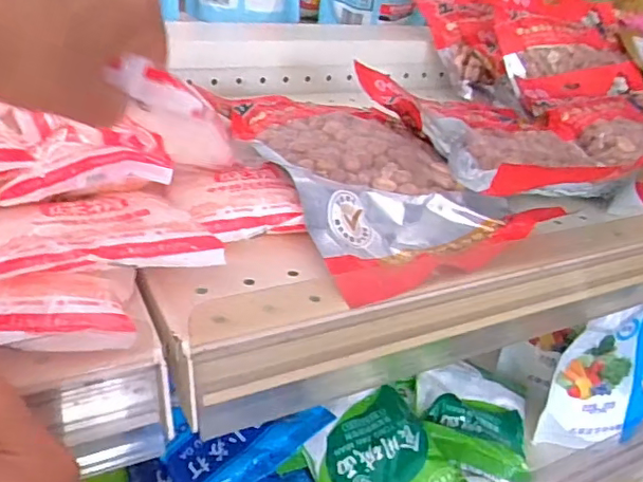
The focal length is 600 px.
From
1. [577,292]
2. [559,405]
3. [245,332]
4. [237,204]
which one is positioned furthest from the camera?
[559,405]

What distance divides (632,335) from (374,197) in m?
0.318

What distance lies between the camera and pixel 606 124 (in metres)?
0.479

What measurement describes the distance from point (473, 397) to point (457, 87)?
327 mm

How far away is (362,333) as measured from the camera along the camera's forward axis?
30.1 centimetres

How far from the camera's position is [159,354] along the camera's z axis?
251mm

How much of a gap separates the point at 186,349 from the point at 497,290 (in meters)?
0.180

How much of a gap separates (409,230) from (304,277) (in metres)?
0.093

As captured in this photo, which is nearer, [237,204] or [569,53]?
[237,204]

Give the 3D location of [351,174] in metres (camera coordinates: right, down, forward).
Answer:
(0.019, -0.042, 0.374)

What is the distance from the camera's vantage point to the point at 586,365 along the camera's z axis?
1.735 ft

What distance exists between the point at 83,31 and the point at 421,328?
8.41 inches

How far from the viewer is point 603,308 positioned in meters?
0.407

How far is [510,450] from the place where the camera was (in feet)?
1.686

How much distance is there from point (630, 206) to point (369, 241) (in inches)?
7.79

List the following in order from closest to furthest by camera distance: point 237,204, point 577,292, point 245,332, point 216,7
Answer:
point 245,332 < point 237,204 < point 577,292 < point 216,7

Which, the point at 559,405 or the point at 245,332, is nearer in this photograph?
the point at 245,332

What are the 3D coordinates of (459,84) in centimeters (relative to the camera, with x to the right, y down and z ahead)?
(15.0, -17.1, 64.6)

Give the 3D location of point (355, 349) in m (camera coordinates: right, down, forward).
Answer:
(0.018, 0.055, 0.303)

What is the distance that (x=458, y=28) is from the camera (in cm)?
64.4

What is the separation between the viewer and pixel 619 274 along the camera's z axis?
0.396 metres

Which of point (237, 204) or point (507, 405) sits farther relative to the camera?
point (507, 405)

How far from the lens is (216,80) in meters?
0.572
